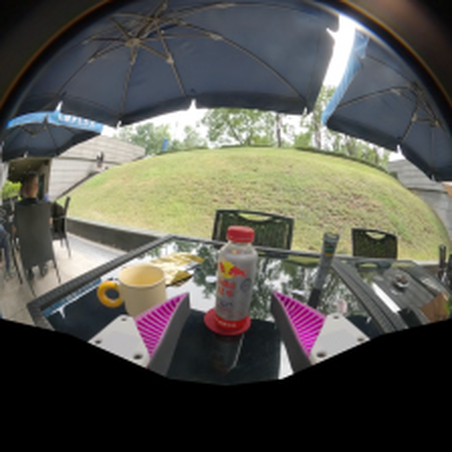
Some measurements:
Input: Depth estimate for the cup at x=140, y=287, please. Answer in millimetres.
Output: 243 millimetres.
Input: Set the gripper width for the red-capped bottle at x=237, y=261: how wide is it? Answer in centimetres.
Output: Just about 5.0 centimetres.
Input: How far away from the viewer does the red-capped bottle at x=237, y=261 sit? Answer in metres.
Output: About 0.238 metres from the camera.
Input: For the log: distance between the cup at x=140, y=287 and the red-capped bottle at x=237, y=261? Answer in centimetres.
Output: That's roughly 15.9 centimetres.
